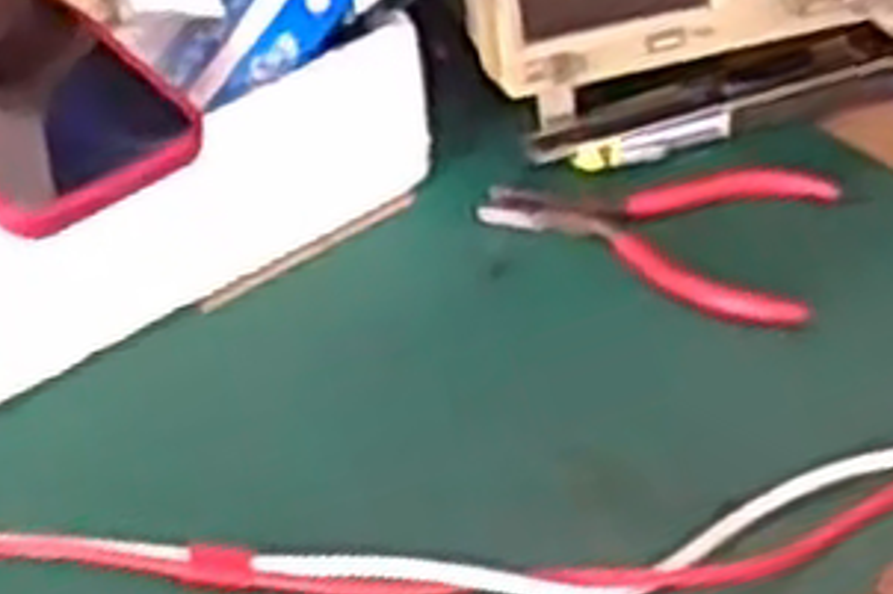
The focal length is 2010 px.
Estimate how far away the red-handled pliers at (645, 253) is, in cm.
71.8
